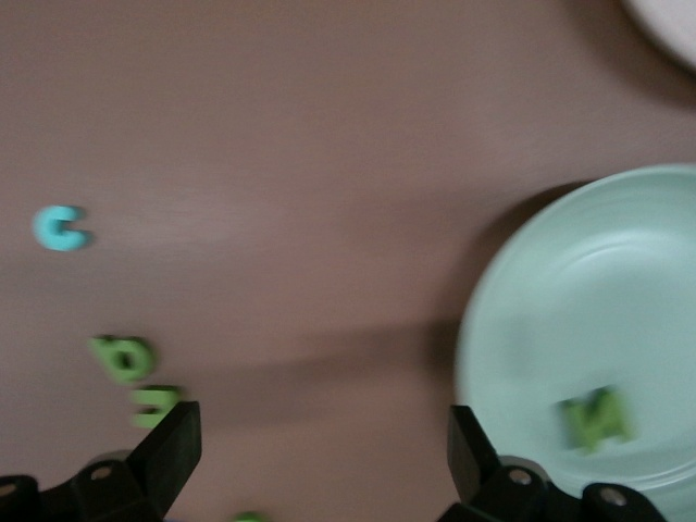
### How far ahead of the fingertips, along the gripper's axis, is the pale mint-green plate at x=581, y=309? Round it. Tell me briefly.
About 7 centimeters.

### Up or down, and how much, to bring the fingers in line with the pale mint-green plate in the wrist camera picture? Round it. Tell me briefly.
Roughly 3 centimeters up.

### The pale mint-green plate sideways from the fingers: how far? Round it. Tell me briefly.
Around 14 centimeters right.

